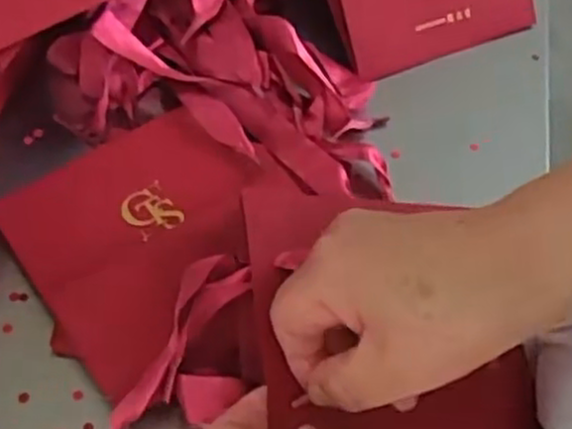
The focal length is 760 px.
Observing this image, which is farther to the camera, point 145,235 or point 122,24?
point 122,24

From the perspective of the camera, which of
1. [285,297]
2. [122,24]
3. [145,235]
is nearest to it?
[285,297]

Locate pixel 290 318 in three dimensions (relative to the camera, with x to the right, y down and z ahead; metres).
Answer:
(0.001, 0.041, 0.304)

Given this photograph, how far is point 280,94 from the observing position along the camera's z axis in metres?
0.46

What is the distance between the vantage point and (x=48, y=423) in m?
0.34

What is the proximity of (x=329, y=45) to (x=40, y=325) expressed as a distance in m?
0.29

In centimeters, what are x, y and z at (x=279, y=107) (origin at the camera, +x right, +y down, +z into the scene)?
(-0.5, -6.1, 44.0)

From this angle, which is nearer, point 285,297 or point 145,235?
point 285,297

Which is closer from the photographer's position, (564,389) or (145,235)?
(564,389)

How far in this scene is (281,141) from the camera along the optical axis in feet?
1.43

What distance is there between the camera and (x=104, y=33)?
417mm

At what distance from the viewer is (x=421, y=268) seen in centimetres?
28.1

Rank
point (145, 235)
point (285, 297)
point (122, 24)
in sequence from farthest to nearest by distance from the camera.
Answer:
point (122, 24)
point (145, 235)
point (285, 297)

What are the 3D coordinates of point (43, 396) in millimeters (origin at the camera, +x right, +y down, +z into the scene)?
(-115, 87, 349)

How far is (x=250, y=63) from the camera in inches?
17.64

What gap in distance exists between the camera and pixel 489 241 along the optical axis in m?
0.28

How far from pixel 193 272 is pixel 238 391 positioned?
0.06 metres

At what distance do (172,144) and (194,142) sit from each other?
0.01 metres

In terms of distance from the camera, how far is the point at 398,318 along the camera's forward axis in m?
0.28

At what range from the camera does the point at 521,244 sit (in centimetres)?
27.8

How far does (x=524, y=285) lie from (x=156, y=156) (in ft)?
0.71

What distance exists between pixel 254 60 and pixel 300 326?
19.9 cm
